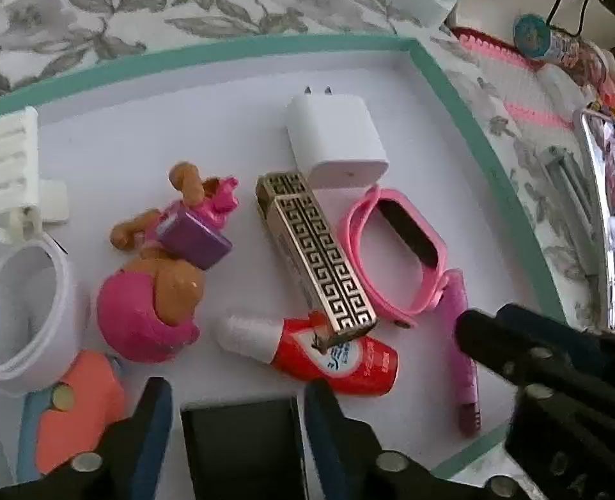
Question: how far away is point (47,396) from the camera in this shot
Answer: The distance from the camera to point (47,396) is 115 mm.

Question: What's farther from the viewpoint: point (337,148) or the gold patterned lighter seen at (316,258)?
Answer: Comparing the gold patterned lighter seen at (316,258) and point (337,148), the more distant object is point (337,148).

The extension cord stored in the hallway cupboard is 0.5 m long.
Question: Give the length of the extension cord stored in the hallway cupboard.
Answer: The extension cord is 0.5 m long.

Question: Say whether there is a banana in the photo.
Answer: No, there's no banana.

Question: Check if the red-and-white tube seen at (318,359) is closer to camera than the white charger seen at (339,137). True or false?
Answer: True.

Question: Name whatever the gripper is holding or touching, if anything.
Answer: Nothing that can be seen.

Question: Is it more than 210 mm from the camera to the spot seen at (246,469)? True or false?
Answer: False.

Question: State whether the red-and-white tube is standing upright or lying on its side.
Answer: The red-and-white tube is lying on its side.

